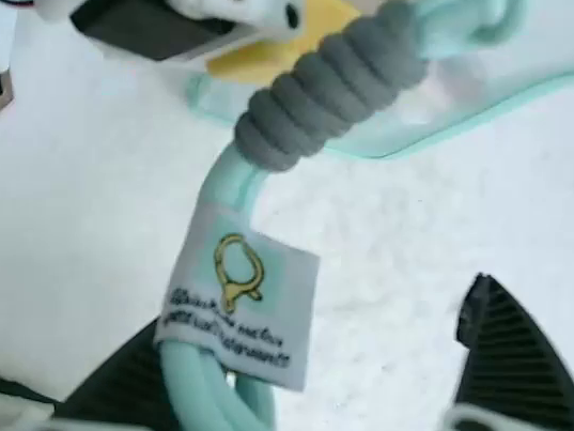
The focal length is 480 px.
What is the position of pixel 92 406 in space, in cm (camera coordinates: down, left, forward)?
(3.4, 3.4, 8.5)

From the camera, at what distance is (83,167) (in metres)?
0.255

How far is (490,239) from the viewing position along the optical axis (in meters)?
0.343

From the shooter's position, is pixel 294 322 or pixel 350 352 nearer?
pixel 294 322

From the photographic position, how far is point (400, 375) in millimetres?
323

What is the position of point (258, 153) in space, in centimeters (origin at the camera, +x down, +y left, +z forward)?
(-1.4, 0.6, 10.6)

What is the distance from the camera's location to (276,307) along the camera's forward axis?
0.106 m

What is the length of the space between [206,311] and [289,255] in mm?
25

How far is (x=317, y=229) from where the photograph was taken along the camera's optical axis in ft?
0.986

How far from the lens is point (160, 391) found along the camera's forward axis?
0.090 meters

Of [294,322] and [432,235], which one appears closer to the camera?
[294,322]

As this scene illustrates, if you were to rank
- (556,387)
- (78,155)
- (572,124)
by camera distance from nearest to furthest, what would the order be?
(556,387)
(78,155)
(572,124)

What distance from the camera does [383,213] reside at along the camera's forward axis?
0.315 metres

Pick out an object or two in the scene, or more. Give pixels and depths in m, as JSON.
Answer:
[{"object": "grey wrap", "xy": [337, 91], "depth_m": 0.103}, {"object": "white label", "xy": [242, 312], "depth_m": 0.101}]

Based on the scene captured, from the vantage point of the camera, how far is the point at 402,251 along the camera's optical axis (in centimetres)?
32.1

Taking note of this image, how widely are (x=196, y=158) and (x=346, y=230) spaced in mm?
105

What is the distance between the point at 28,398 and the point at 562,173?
1.245 ft

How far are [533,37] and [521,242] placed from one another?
0.148m
